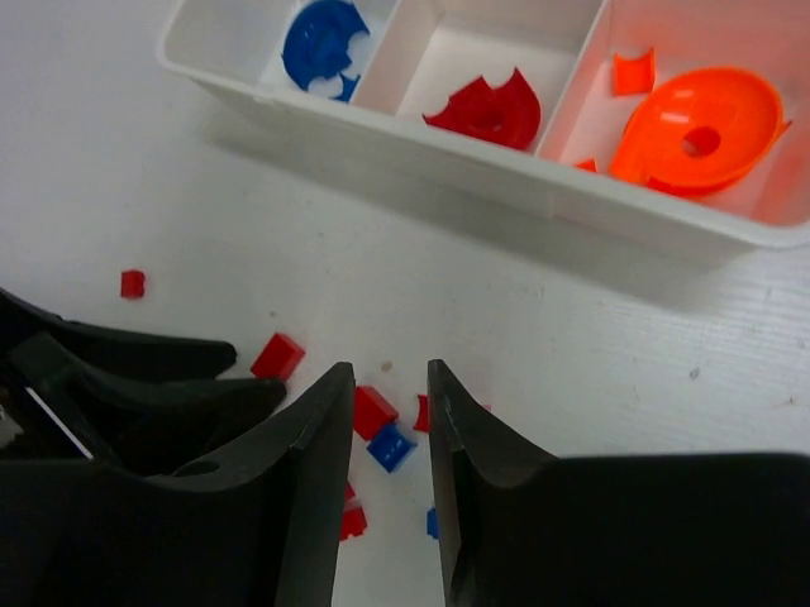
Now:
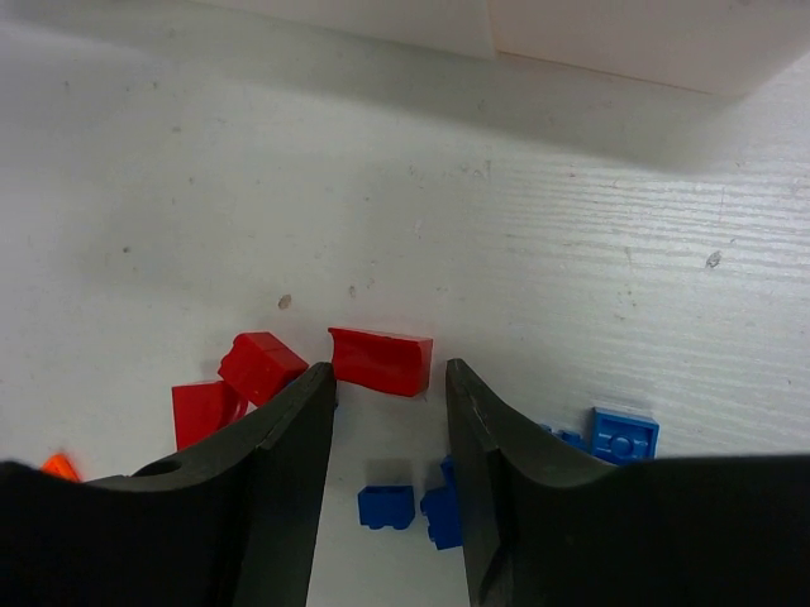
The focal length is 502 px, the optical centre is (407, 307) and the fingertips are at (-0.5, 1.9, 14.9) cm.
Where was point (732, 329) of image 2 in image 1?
[705, 422]
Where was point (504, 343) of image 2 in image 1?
[542, 414]
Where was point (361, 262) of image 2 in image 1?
[444, 345]
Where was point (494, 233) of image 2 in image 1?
[542, 336]
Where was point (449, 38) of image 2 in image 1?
[522, 205]
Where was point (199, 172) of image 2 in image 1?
[333, 266]
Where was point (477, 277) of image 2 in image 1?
[527, 366]
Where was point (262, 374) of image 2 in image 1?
[370, 418]
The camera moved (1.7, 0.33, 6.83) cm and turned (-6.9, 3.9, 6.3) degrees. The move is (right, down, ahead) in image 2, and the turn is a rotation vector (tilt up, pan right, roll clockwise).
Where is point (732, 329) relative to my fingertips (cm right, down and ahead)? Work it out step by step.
In image 1: (705, 422)
Lens distortion: small
Corrected for the turn = (705, 422) rotated by (6.9, -3.9, -6.3) degrees = (663, 327)
Parallax in x = 663 - 732 = -69 px
Pixels from centre = 663 - 407 = 256 px
Depth = (focal length × move right - pixels from centre × move ahead) / parallax = (502 × 1.7 - 256 × 6.83) / (-69) = (853.4 - 1748.48) / (-69) = -895.08 / (-69) = 13.0 cm
Right of the camera = (x - centre x) × depth / focal length = (732 - 407) × 13.0 / 502 = 8.4 cm
Down from the camera = (y - centre y) × depth / focal length = (329 - 307) × 13.0 / 502 = 0.6 cm
From the fingertips = (right, down, depth) - fingertips = (8.4, 0.6, 13.0) - (-0.5, 1.9, 14.9) = (8.9, -1.3, -1.9) cm
Would closing now pinch that exact spot? no
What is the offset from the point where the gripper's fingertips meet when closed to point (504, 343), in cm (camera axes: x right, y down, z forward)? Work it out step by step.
In image 1: (542, 414)
Lens distortion: small
Corrected for the turn = (542, 414) rotated by (6.9, -3.9, -6.3) degrees = (511, 338)
Parallax in x = 511 - 504 = 7 px, too small to triangulate
Estimated depth ≈ 14.9 cm
Right of the camera = (x - centre x) × depth / focal length = (504 - 407) × 14.9 / 502 = 2.9 cm
Down from the camera = (y - centre y) × depth / focal length = (343 - 307) × 14.9 / 502 = 1.1 cm
From the fingertips = (right, down, depth) - fingertips = (2.9, 1.1, 14.9) - (-0.5, 1.9, 14.9) = (3.4, -0.8, 0.0) cm
Would closing now pinch that exact spot? maybe
